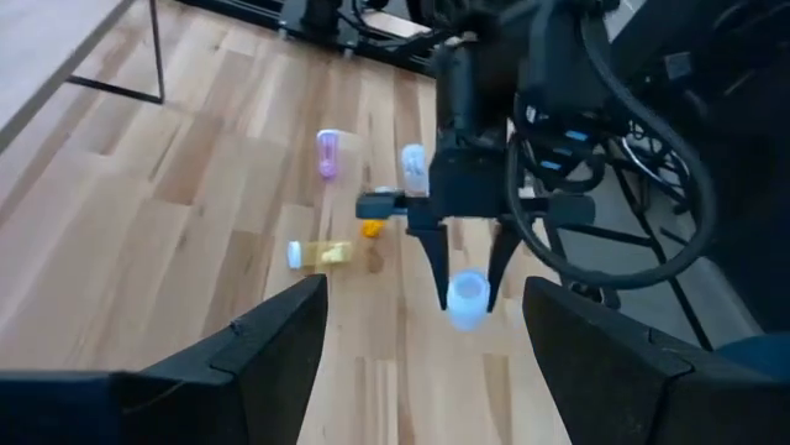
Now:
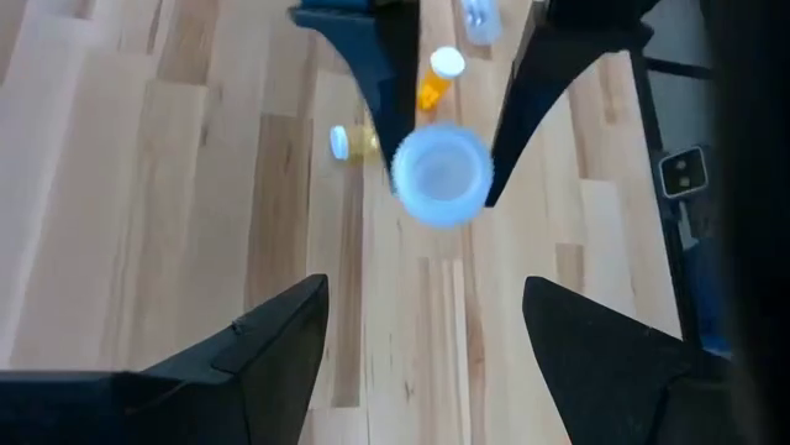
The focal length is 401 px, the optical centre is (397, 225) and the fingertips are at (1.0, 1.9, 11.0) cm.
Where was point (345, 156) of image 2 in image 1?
[297, 265]
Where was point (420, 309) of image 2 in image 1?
[354, 408]
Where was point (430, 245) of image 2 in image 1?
[366, 347]
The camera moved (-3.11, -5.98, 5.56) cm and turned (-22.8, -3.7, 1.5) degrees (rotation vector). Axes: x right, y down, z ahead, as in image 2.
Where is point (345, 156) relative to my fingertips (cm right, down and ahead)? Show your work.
In image 1: (297, 265)
Lens distortion: small
Corrected for the turn = (297, 265) rotated by (22.8, 3.7, -1.5) degrees = (320, 105)
Disparity in y = 105 - 156 = -51 px
Pixels from centre = 105 - 225 = -120 px
Depth = (focal length * move down - pixels from centre * move ahead) / disparity = (401 * (-5.98) - (-120) * 5.56) / (-51) = (-2397.98 - (-667.2)) / (-51) = -1730.78 / (-51) = 33.9 cm
Right of the camera = (x - centre x) * depth / focal length = (345 - 397) * 33.9 / 401 = -4.4 cm
Down from the camera = (y - centre y) * depth / focal length = (156 - 225) * 33.9 / 401 = -5.8 cm
Offset = (right, down, depth) - fingertips = (-4.4, -5.8, 33.9) - (1.0, 1.9, 11.0) = (-5.4, -7.7, 22.9) cm
Would closing now pinch that exact spot? no
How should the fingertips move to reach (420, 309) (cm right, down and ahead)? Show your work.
In image 1: (354, 408)
Lens distortion: small
Corrected for the turn = (354, 408) rotated by (22.8, 3.7, -1.5) degrees = (385, 237)
Disparity in y = 237 - 309 = -72 px
Pixels from centre = 237 - 225 = 12 px
Depth = (focal length * move down - pixels from centre * move ahead) / disparity = (401 * (-5.98) - 12 * 5.56) / (-72) = (-2397.98 - 66.72) / (-72) = -2464.7 / (-72) = 34.2 cm
Right of the camera = (x - centre x) * depth / focal length = (420 - 397) * 34.2 / 401 = 2.0 cm
Down from the camera = (y - centre y) * depth / focal length = (309 - 225) * 34.2 / 401 = 7.2 cm
Offset = (right, down, depth) - fingertips = (2.0, 7.2, 34.2) - (1.0, 1.9, 11.0) = (1.0, 5.3, 23.2) cm
Would closing now pinch that exact spot? no
